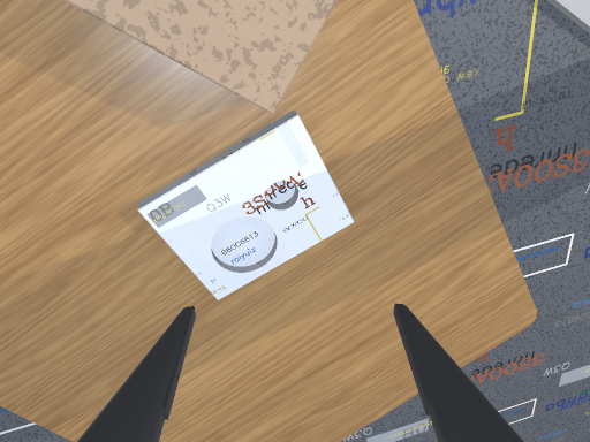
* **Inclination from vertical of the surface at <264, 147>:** 90°
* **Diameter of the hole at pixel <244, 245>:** 33 mm
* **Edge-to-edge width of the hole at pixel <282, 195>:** 16 mm
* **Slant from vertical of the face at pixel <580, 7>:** 90°
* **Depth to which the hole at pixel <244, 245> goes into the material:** 5 mm
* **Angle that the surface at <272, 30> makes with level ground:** 0°
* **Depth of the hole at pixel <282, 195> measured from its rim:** 7 mm
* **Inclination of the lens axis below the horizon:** 57°
